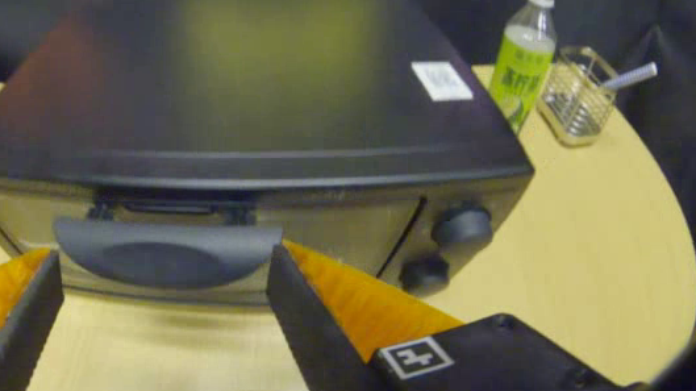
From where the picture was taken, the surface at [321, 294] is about 129 mm away.
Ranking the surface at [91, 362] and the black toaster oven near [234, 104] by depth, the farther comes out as the surface at [91, 362].
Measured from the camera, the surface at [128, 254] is 158 mm away.
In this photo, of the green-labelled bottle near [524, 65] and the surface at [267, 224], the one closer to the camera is the surface at [267, 224].
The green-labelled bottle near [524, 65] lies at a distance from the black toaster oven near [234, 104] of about 347 mm.
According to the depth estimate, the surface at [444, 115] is 228 mm from the camera.
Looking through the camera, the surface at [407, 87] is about 242 mm away.
